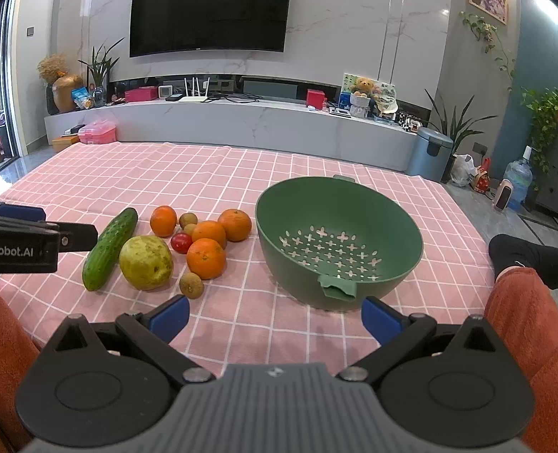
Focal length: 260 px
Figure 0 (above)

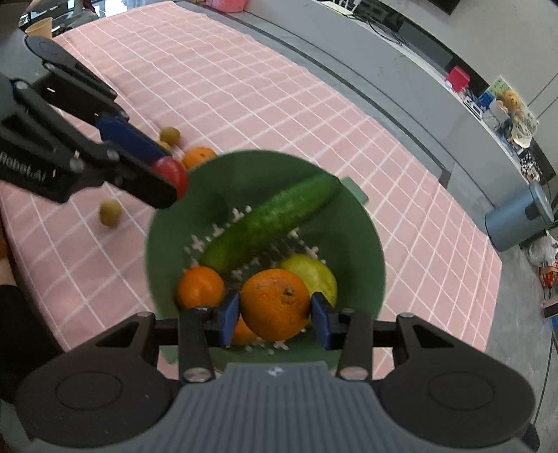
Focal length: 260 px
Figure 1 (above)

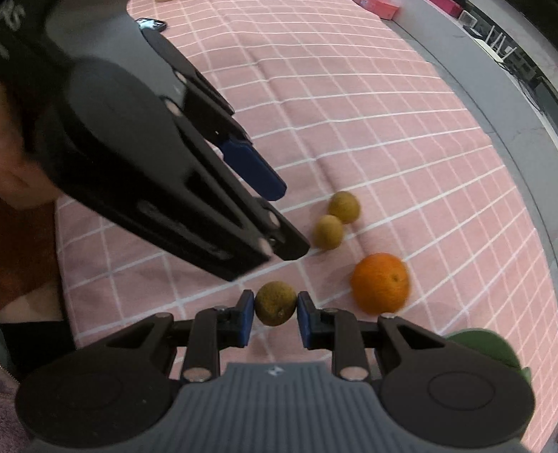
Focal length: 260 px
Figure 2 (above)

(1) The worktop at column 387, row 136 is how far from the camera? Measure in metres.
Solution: approximately 0.266 m
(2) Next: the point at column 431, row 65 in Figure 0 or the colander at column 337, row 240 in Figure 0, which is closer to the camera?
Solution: the colander at column 337, row 240 in Figure 0
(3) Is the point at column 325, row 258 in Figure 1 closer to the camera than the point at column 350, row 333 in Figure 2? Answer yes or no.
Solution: no
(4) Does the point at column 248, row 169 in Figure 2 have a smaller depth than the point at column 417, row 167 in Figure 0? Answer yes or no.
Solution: yes
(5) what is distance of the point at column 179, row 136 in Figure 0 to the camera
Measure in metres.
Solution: approximately 1.769 m
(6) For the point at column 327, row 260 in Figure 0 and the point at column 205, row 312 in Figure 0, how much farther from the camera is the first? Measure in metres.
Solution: approximately 0.078 m
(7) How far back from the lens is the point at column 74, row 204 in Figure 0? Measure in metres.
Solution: approximately 0.387 m
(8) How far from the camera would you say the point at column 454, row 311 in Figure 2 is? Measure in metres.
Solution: approximately 0.206 m
